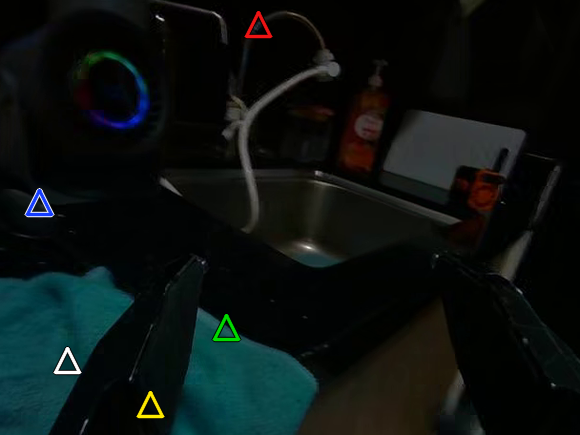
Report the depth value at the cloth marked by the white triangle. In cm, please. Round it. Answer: Approximately 15 cm.
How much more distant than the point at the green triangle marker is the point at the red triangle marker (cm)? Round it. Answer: My estimate is 49 cm.
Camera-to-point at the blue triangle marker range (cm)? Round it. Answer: Roughly 34 cm.
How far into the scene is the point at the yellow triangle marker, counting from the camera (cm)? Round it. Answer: I'd say 7 cm.
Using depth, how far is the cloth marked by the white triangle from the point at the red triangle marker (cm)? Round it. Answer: Best guess: 70 cm.
